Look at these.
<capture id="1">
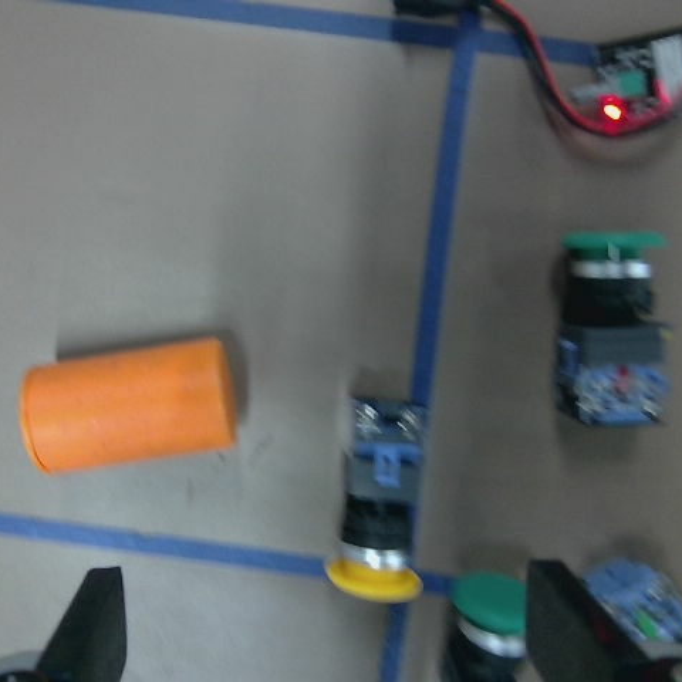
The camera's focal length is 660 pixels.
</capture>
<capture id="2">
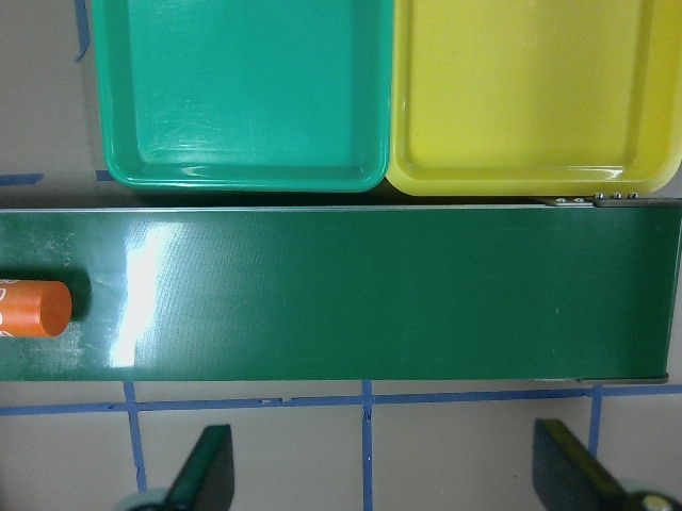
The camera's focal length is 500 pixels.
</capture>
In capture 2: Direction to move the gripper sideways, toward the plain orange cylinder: left.
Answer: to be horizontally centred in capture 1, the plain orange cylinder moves right.
